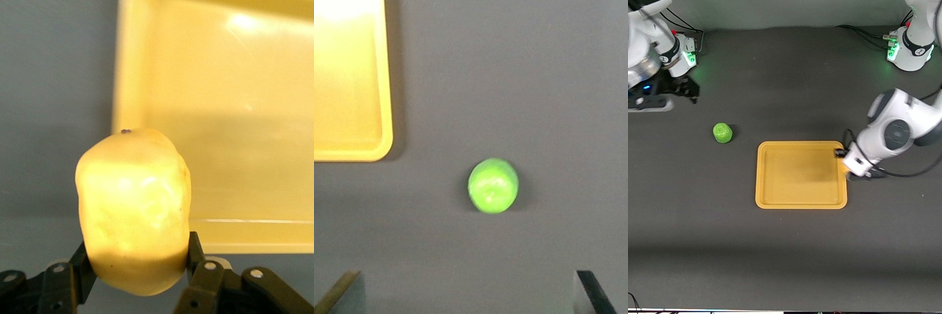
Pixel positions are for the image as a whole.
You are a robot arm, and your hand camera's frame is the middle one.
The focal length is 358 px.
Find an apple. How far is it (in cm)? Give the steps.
Location: (493, 185)
Edge pixels: (493, 157), (493, 214)
Span in pixels = 214 - 157 = 57 px
Real span ≈ 8.4 cm
Distance = focal length × real span / span in pixels = 358 × 8.4 / 57 = 52.8 cm
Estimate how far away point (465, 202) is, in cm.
57.1
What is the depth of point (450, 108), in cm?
53.6
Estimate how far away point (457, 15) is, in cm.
50.4
